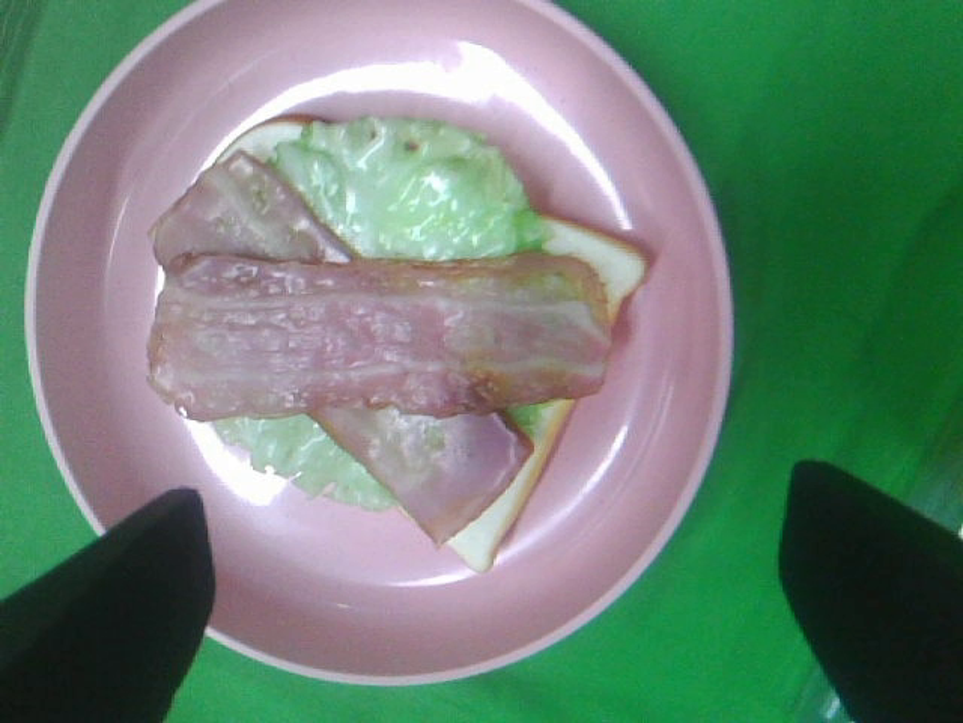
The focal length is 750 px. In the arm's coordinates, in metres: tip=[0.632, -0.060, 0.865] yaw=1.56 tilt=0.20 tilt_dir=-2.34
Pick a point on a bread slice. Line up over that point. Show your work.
Bread slice: at (617, 262)
Spot straight below the gripper: (525, 366)
Error right in the picture ≈ 0.025 m
Error up in the picture ≈ 0.029 m
Picture right, in the arm's axes = (cos(yaw), sin(yaw)) = (cos(1.56), sin(1.56)) = (0.011, 1.000)
Picture up, in the arm's axes = (-sin(yaw), cos(yaw)) = (-1.000, 0.011)
Move = error right * picture right + error up * picture up = 0.025 * (0.011, 1.000) + 0.029 * (-1.000, 0.011) = (-0.029, 0.025) m
Goal = tip + move = (0.632, -0.060) + (-0.029, 0.025) = (0.603, -0.035) m
Distance to move = sqrt((-0.029)^2 + 0.025^2) = 0.038 m
Lined up to begin with (within 0.02 m)? 0.038 >= 0.02, so no
